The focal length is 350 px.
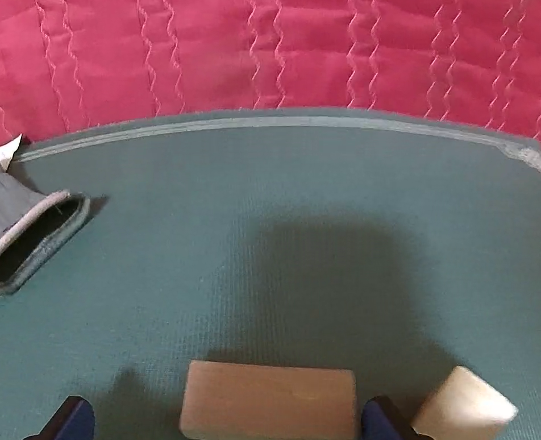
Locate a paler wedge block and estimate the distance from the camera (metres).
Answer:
(464,419), 0.093 metres

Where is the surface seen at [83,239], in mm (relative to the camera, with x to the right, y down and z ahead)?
(-112, 7, 192)

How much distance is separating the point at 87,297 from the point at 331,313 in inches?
4.74

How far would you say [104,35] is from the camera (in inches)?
11.16

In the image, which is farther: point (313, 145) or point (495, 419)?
point (313, 145)

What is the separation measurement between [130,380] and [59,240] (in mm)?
108

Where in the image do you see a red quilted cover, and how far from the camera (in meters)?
[228,3], 0.291 meters

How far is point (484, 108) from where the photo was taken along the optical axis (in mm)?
377

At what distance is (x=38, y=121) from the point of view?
312mm

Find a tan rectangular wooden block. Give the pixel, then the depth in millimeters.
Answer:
(269, 413), 103 millimeters

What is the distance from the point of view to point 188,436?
0.102 meters

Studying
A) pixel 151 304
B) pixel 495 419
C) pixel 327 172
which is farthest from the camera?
pixel 327 172

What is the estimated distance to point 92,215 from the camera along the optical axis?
8.26 inches

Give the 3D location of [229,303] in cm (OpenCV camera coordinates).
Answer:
(-1.9, 3.8, 15.7)

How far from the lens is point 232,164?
0.844 feet

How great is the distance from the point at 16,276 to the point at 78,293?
0.146ft

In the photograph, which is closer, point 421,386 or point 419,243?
point 421,386

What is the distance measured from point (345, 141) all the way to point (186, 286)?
7.77 inches

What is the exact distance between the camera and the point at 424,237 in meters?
0.201

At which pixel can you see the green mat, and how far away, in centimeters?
[228,241], 19.0 centimeters

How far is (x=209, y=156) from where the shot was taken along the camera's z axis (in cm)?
26.8
